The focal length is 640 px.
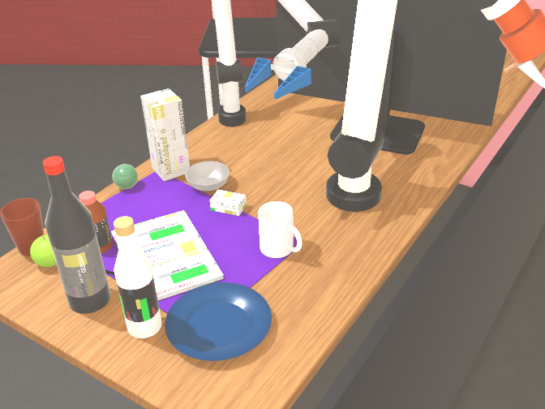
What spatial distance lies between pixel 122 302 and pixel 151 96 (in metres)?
0.536

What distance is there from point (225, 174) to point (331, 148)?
0.282 metres

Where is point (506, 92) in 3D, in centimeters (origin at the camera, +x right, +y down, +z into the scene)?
(67.3, -32.1, 183.3)

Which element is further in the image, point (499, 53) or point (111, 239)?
point (499, 53)

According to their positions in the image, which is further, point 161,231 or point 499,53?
point 499,53

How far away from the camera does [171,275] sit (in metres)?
1.230

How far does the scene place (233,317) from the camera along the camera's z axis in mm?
1144

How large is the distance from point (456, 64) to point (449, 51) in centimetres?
3.5

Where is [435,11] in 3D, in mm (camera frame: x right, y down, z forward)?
(366, -432, 1433)

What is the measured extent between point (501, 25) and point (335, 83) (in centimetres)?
60.4

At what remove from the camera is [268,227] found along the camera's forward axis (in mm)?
1234

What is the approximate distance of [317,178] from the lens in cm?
150.2

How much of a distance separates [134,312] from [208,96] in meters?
1.964

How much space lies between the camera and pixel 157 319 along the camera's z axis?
1.120m

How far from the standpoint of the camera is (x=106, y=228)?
128.6cm

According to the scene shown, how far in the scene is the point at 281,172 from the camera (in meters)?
1.528

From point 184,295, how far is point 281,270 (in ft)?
0.640

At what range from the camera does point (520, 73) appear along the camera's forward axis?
1934 millimetres

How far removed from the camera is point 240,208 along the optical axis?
1.390 meters

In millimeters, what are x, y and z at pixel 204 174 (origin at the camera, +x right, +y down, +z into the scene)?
(-158, -71, 1511)
